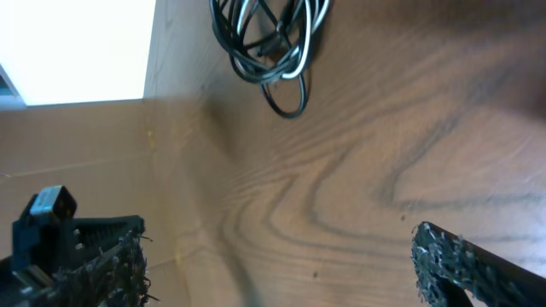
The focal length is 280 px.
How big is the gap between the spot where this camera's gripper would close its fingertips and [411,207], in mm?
130

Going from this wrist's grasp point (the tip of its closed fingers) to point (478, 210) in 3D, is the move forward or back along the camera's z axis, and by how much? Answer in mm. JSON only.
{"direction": "forward", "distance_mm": 56}

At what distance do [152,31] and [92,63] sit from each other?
22.6 cm

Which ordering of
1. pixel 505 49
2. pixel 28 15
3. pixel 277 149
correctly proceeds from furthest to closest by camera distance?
pixel 28 15
pixel 277 149
pixel 505 49

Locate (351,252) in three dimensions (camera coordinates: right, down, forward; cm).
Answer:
(7.1, 8.7, 23.9)

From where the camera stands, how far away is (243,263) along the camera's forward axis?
46.0 cm

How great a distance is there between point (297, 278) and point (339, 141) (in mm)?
184

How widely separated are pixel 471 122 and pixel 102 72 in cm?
97.5

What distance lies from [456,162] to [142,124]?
1062 mm

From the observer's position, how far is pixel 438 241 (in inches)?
3.22

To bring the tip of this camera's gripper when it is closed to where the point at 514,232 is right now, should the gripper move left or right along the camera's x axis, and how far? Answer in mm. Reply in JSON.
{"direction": "right", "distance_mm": 123}

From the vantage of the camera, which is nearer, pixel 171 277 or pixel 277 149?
pixel 277 149

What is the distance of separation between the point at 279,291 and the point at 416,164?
27.3 cm

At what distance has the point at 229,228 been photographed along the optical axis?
0.482 meters

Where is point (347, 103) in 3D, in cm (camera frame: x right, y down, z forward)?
(6.0, -3.8, 21.4)

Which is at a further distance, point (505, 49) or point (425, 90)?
point (425, 90)

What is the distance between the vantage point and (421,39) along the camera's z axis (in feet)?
0.524

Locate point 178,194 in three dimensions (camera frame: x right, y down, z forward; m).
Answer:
(-0.261, 0.121, 0.788)

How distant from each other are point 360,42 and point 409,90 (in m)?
0.052

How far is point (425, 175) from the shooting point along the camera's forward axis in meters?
0.172

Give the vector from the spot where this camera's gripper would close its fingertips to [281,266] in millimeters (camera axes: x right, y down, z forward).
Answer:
(14, 111, 258)

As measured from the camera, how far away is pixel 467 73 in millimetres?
143

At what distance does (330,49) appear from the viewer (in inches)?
8.65

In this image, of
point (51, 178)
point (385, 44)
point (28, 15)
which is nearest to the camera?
point (385, 44)

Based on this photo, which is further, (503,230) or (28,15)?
(28,15)

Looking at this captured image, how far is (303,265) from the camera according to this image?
307 mm

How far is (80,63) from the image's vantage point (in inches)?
31.20
